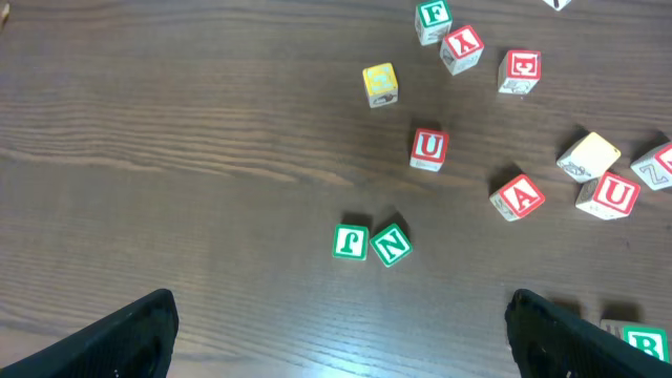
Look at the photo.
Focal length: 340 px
Measured across, the yellow block at (379, 74) comes to 29 millimeters.
To fit around the green-edged block at (391, 243), the fingers should spread 29 millimeters.
The picture puts the green-framed cube at (433, 29) at a depth of 353 millimeters.
